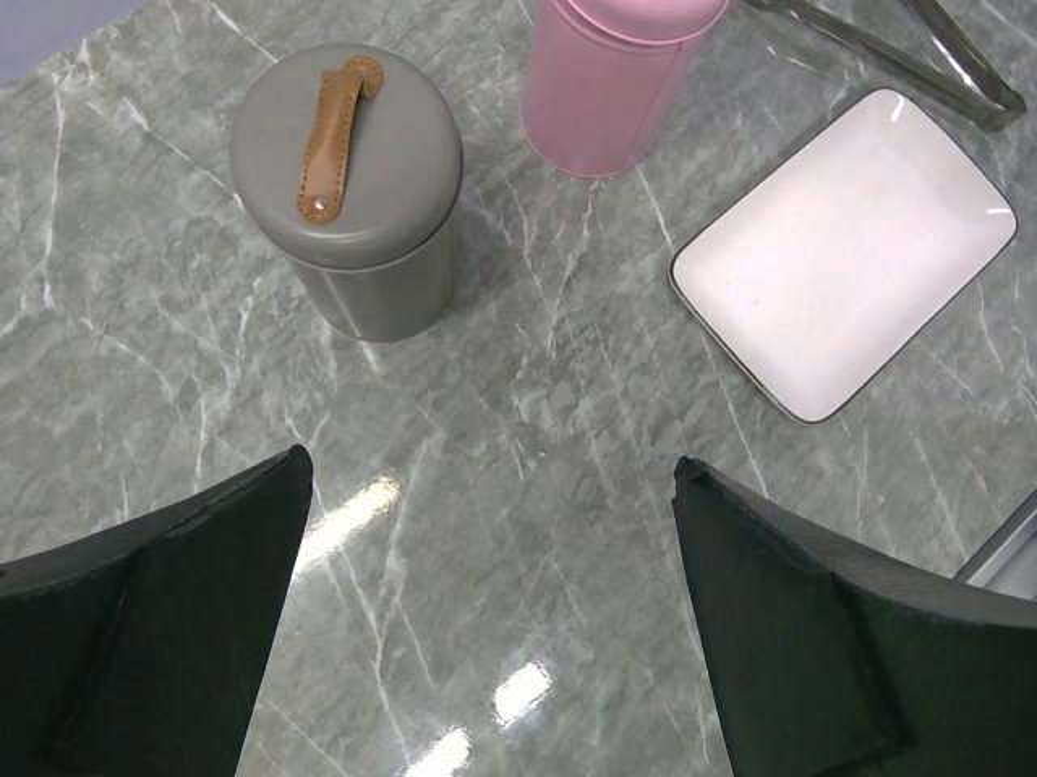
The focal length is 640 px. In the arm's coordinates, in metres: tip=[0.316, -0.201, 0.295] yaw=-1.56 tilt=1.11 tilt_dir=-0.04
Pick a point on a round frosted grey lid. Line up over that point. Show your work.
Round frosted grey lid: pixel (405, 149)
Where the gripper would land: (468, 513)
Error right in the image ~ -0.037 m
Error up in the image ~ 0.156 m
Image right, in the arm's axes = (cos(yaw), sin(yaw)) = (cos(-1.56), sin(-1.56)) = (0.011, -1.000)
Image up, in the arm's axes = (-sin(yaw), cos(yaw)) = (1.000, 0.011)
Move = error right * image right + error up * image up = -0.037 * (0.011, -1.000) + 0.156 * (1.000, 0.011) = (0.156, 0.039) m
Goal = tip + move = (0.316, -0.201) + (0.156, 0.039) = (0.472, -0.162) m
Length of the move = sqrt(0.156**2 + 0.039**2) = 0.161 m
Lined up already (within 0.02 m)? 0.161 >= 0.02, so no
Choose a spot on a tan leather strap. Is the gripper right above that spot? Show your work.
Tan leather strap: pixel (326, 162)
Where the gripper would land: (468, 513)
Error right in the image ~ -0.071 m
Error up in the image ~ 0.145 m
Image right, in the arm's axes = (cos(yaw), sin(yaw)) = (cos(-1.56), sin(-1.56)) = (0.011, -1.000)
Image up, in the arm's axes = (-sin(yaw), cos(yaw)) = (1.000, 0.011)
Move = error right * image right + error up * image up = -0.071 * (0.011, -1.000) + 0.145 * (1.000, 0.011) = (0.144, 0.073) m
Goal = tip + move = (0.316, -0.201) + (0.144, 0.073) = (0.460, -0.128) m
Length of the move = sqrt(0.144**2 + 0.073**2) = 0.161 m
Lined up (within 0.02 m)? 0.161 >= 0.02, so no
